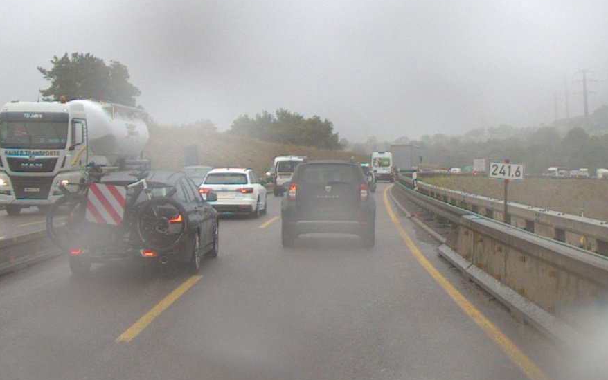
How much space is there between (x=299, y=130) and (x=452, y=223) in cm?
470

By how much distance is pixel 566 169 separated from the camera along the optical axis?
16.6m

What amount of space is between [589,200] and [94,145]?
80.4 ft

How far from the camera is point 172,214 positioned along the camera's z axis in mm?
14598

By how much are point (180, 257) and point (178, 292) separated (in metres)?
0.52

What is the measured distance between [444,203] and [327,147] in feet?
13.5

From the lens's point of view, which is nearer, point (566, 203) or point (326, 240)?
point (566, 203)

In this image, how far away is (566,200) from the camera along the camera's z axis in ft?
54.6

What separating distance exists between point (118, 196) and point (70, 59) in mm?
1754

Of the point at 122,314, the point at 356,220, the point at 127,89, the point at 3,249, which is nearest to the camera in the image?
the point at 122,314

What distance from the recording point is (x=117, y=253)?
562 inches

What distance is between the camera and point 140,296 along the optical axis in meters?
14.3

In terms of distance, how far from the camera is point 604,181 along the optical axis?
16.5 metres

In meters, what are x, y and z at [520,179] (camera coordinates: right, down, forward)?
(3.27, -0.15, 16.82)

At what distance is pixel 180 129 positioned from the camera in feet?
47.5

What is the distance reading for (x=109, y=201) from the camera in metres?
14.3

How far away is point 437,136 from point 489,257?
1.91 metres

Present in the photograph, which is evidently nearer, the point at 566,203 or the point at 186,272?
the point at 186,272

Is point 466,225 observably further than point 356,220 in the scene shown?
No

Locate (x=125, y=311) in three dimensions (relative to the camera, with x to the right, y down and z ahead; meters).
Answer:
(-2.27, 1.47, 14.36)

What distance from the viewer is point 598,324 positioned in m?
8.46

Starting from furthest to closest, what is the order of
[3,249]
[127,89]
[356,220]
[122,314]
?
[356,220] > [3,249] > [127,89] > [122,314]

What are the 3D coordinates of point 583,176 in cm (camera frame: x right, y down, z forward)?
(415, -19, 1649)
